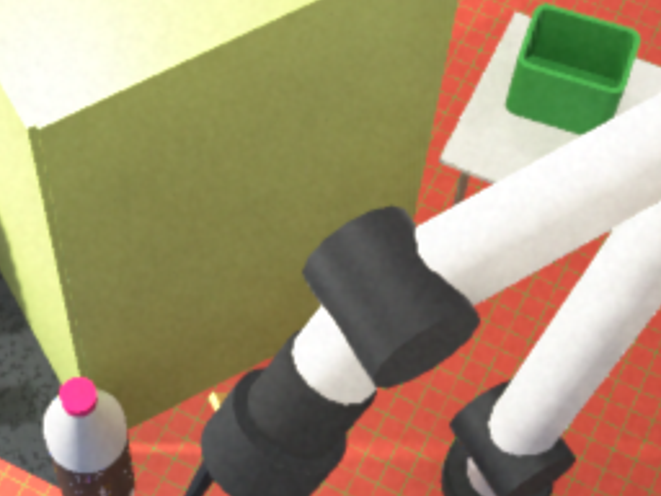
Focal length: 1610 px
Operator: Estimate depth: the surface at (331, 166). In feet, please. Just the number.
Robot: 4.2
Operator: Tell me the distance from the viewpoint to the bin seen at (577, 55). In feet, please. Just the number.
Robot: 4.8
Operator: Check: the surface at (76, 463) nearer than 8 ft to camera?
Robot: yes
